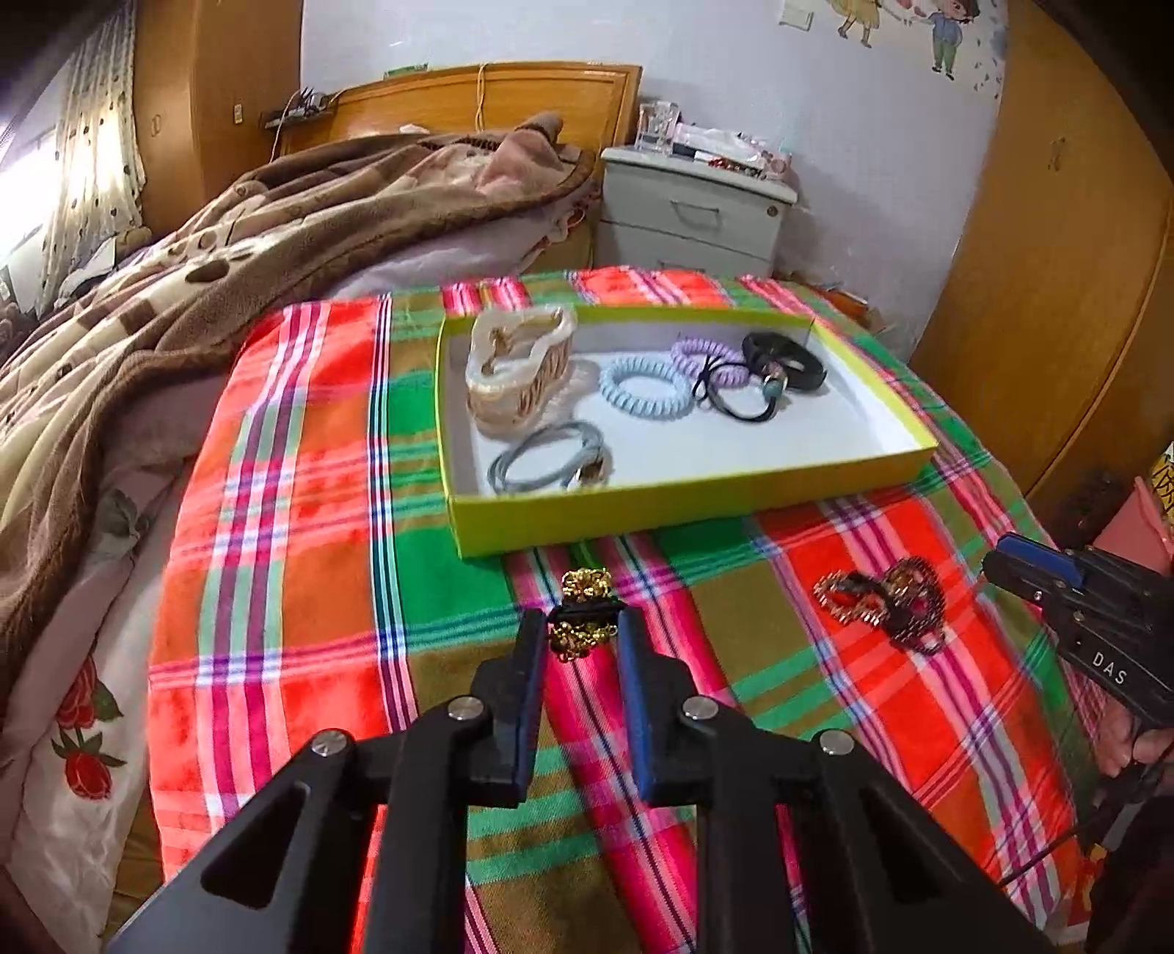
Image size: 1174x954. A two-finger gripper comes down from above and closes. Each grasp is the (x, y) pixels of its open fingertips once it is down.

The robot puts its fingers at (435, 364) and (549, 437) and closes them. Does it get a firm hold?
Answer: No

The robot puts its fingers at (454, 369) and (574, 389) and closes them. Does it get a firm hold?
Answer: Yes

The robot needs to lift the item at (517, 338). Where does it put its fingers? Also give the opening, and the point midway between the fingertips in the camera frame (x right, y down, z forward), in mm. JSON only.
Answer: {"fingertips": [[465, 356], [570, 388]], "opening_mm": 66, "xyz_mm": [-36, -73, 237]}

